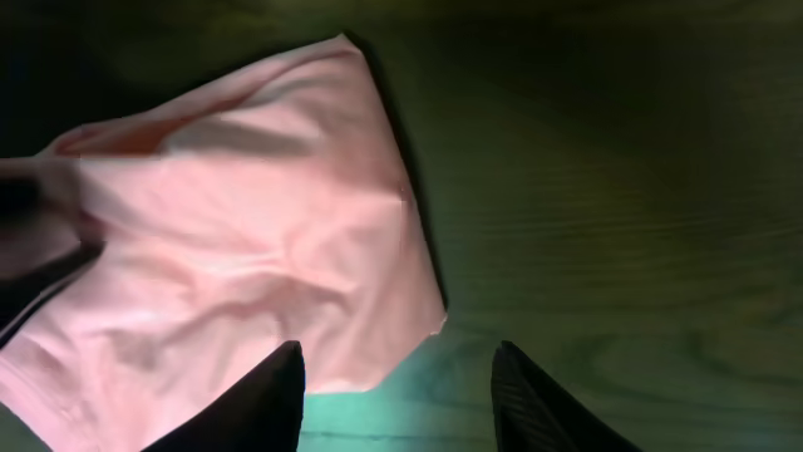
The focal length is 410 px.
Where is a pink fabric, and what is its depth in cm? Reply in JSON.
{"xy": [252, 209], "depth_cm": 20.4}
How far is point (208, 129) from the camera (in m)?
0.199
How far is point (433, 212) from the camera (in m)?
0.233
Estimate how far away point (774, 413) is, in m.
0.267
